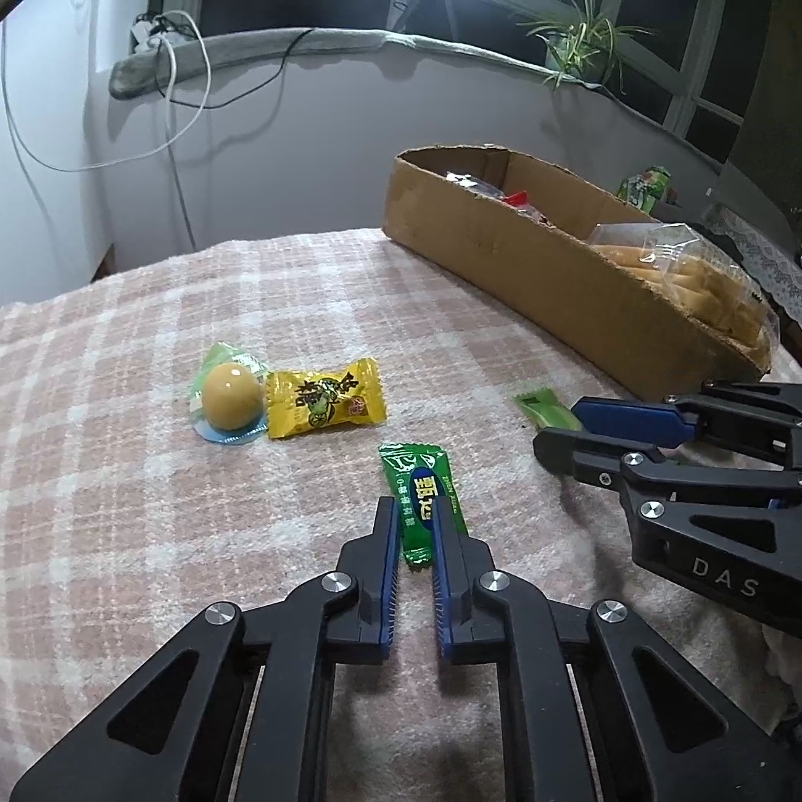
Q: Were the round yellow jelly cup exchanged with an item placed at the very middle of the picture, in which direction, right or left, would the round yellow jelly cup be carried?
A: Right
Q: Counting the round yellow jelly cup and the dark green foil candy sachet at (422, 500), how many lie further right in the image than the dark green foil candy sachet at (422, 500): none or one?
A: None
